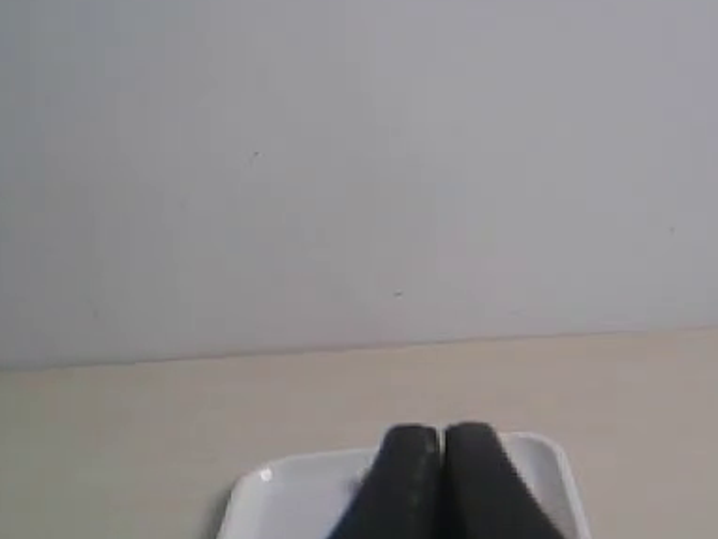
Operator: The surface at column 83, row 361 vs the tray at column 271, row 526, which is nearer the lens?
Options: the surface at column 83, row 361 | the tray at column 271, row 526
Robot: the tray at column 271, row 526
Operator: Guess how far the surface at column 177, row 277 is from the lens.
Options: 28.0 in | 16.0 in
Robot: 28.0 in
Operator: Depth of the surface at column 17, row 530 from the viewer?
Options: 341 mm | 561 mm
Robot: 561 mm
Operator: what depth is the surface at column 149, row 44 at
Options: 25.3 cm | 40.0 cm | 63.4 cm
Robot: 63.4 cm
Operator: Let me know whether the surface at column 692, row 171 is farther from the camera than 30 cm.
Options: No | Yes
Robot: Yes
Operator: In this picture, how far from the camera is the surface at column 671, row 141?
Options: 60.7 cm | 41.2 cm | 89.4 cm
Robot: 60.7 cm
